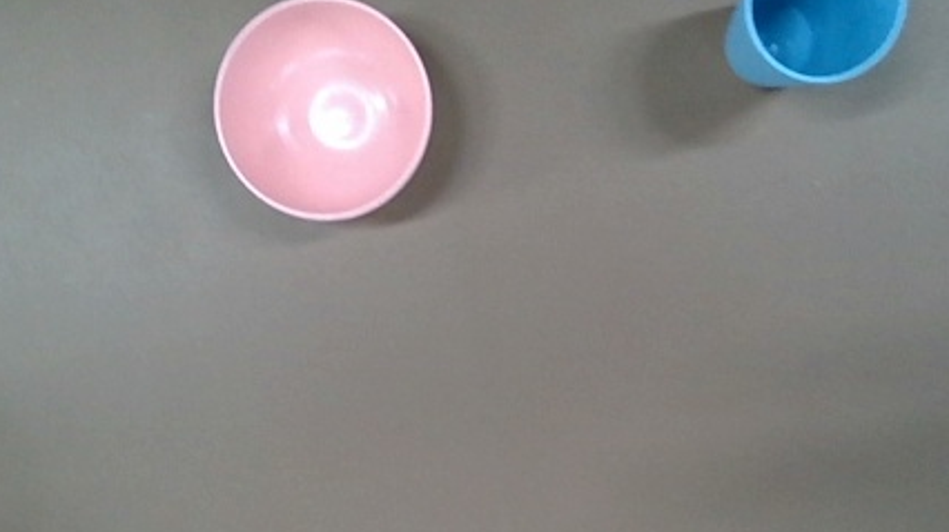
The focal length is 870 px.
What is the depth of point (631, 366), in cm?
59.0
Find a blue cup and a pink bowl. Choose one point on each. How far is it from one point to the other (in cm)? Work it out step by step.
Blue cup: pixel (818, 18), depth ≈ 53.8 cm
Pink bowl: pixel (324, 85), depth ≈ 56.7 cm
Gap across the image ≈ 31.6 cm
Depth gap = 56.7 - 53.8 = 2.9 cm
Total distance = √(gap across the image² + depth gap²) = √(31.6² + 2.9²) = 31.7 cm
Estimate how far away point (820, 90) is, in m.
0.558
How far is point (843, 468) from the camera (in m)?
0.588
